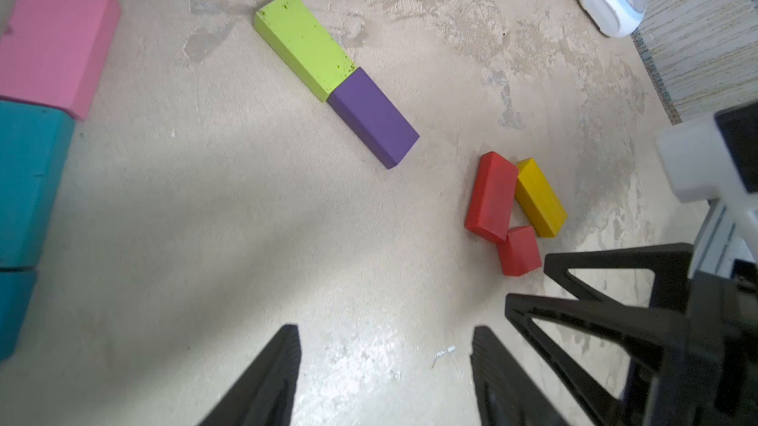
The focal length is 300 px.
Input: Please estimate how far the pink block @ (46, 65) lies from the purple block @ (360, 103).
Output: 14.4 cm
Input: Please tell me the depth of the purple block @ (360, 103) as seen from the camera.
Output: 19.4 cm
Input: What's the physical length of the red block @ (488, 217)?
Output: 6.4 cm
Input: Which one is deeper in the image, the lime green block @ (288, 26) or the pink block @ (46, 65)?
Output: the lime green block
